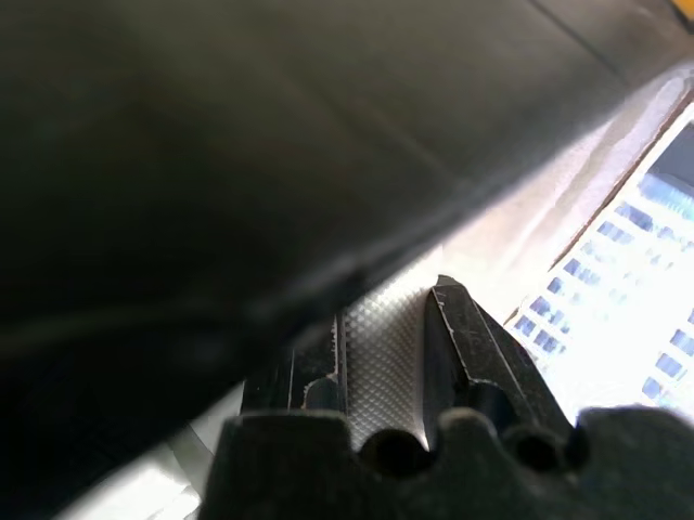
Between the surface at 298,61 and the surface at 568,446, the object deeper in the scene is the surface at 298,61.
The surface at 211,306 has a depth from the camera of twelve centimetres.
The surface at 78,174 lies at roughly fifteen centimetres from the camera.
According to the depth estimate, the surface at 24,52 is eleven centimetres from the camera.
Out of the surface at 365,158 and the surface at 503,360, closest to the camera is the surface at 503,360.
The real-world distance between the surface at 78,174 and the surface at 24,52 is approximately five centimetres.
